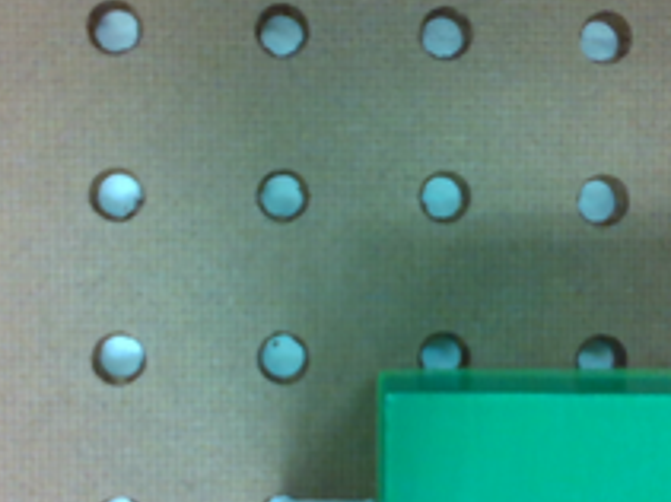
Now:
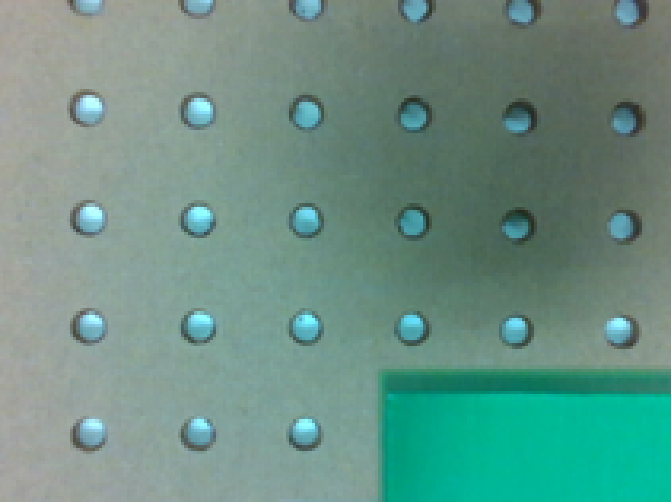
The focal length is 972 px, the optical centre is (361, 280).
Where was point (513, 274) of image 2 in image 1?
[595, 275]
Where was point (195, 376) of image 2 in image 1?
[115, 433]
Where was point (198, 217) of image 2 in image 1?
[117, 191]
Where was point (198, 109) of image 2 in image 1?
[115, 25]
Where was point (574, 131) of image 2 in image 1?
out of view
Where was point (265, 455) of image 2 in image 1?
out of view
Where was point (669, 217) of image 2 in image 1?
out of view
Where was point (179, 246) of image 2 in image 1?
[88, 235]
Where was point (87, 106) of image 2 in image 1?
out of view
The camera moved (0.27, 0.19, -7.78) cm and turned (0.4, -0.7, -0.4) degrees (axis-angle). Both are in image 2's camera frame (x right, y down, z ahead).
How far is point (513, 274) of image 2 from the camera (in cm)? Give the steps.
In image 1: (595, 275)
Lens distortion: small
Without the rotation = (595, 275) rotated by (-0.4, 0.7, 0.4) degrees = (608, 283)
Parallax in x = 608 - 513 = 95 px
Pixels from centre = 608 - 361 = 247 px
Depth = (focal length × move right - pixels from centre × move ahead) / parallax = (972 × 0.27 - 247 × (-7.78)) / 95 = (262.44 - (-1921.66)) / 95 = 2184.1 / 95 = 23.0 cm
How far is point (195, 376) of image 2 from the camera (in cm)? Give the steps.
In image 1: (115, 433)
Lens distortion: small
Without the rotation = (115, 433) rotated by (-0.4, 0.7, 0.4) degrees = (126, 438)
Parallax in x = 126 - 195 = -69 px
Pixels from centre = 126 - 361 = -235 px
Depth = (focal length × move right - pixels from centre × move ahead) / parallax = (972 × 0.27 - (-235) × (-7.78)) / (-69) = (262.44 - 1828.3) / (-69) = -1565.86 / (-69) = 22.7 cm
